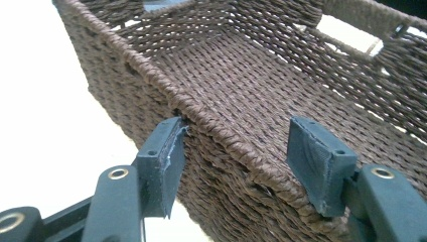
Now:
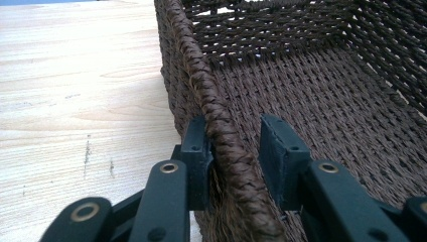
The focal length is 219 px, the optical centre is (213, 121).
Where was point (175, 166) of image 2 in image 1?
on the gripper
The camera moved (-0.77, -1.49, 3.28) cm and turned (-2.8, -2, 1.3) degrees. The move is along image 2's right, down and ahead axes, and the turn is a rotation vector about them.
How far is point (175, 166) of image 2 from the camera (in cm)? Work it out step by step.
In image 1: it moves with the camera, so can't triangulate
Estimated depth: about 7.1 cm
